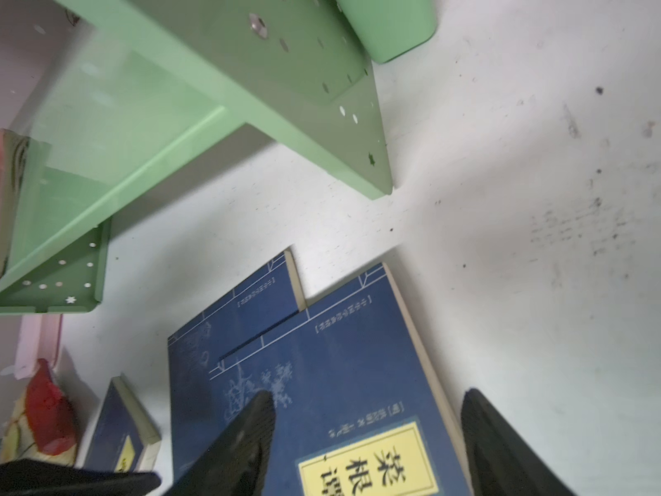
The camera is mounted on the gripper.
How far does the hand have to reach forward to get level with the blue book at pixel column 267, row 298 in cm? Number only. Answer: 12.7
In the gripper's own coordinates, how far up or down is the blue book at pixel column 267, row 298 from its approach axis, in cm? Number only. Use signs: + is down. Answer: 5.4
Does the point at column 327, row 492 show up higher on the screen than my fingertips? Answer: no
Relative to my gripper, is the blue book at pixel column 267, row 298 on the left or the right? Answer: left
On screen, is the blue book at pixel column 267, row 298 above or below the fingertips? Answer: above
